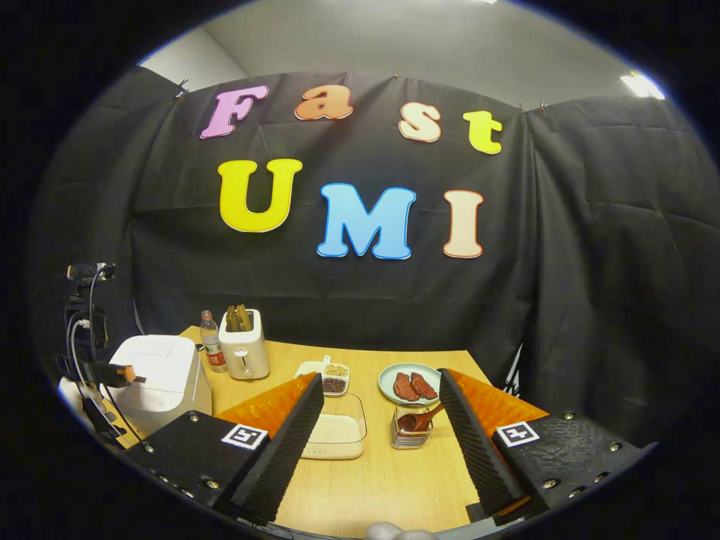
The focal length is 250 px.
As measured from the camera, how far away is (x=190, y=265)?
30.17 inches

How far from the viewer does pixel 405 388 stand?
1.929 feet

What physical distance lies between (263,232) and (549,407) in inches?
53.64

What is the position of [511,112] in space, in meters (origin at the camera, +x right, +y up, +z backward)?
(0.787, 0.986, -0.825)

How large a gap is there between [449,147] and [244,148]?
2.656 feet

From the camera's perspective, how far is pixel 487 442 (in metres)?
0.058

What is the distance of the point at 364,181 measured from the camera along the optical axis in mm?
822

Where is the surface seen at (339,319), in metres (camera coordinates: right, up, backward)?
(-0.080, -0.213, -0.897)

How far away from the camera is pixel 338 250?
855 millimetres

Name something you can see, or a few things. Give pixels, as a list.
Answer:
- clear plastic bottle [209, 352]
- pale wood-grain table [379, 487]
- small clear ribbed chopstick holder [410, 435]

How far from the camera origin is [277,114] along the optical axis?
2.301 ft

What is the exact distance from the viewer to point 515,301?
2.866 ft

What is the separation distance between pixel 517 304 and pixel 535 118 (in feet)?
3.741

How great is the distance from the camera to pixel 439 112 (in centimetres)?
80.4

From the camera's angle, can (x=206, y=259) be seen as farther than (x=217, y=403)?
Yes

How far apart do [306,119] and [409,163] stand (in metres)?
0.447

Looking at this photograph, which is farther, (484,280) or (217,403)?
(484,280)
